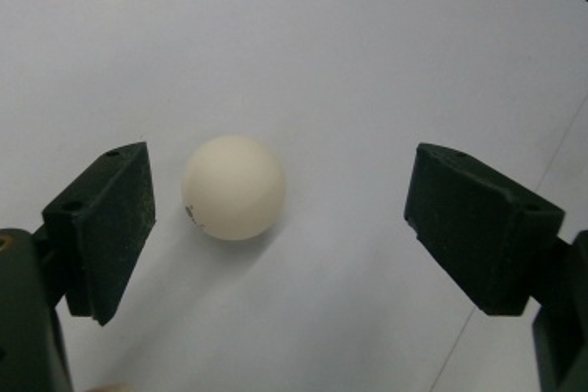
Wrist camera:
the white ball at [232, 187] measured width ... 3.8 cm.
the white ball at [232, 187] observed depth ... 11.9 cm.
